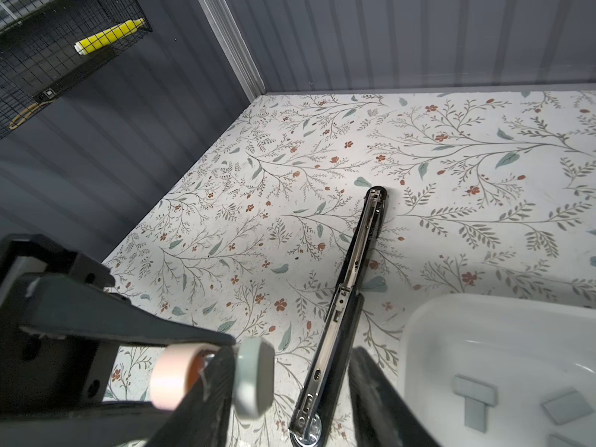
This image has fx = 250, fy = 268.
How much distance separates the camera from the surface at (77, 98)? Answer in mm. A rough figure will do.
492
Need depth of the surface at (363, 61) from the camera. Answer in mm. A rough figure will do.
533
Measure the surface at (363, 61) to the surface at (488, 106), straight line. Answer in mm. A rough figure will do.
264
